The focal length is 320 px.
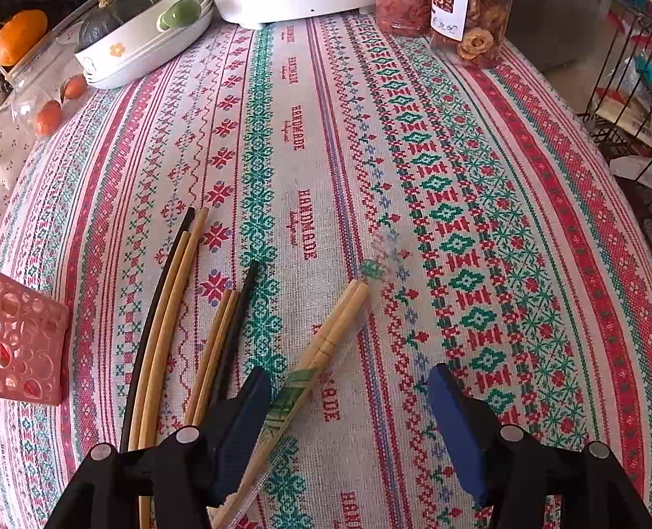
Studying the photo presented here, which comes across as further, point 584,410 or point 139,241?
point 139,241

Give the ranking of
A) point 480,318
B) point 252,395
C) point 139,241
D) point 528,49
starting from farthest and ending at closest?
point 528,49 > point 139,241 > point 480,318 > point 252,395

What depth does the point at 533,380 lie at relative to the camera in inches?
4.14

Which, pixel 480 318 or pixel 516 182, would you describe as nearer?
pixel 480 318

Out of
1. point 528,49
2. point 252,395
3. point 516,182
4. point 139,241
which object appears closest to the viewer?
point 252,395

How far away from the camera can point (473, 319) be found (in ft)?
0.394

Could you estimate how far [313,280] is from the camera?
14.0 centimetres

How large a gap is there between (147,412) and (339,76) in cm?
23.5

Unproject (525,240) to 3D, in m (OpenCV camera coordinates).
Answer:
(0.095, -0.014, 0.131)

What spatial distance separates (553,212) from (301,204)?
0.132 metres

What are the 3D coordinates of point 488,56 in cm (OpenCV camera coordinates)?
(11.8, -16.4, 18.1)

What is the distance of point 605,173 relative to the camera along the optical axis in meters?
0.137

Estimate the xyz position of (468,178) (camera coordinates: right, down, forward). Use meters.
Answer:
(0.073, -0.046, 0.149)

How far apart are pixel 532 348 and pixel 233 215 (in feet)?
0.520

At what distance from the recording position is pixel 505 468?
0.186ft

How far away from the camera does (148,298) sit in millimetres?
152

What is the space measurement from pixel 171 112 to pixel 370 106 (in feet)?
0.522

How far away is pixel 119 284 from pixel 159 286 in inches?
1.47

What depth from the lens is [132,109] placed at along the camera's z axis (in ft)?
0.771

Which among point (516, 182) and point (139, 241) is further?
point (139, 241)

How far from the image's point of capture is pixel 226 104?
0.204m

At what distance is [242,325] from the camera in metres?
0.137
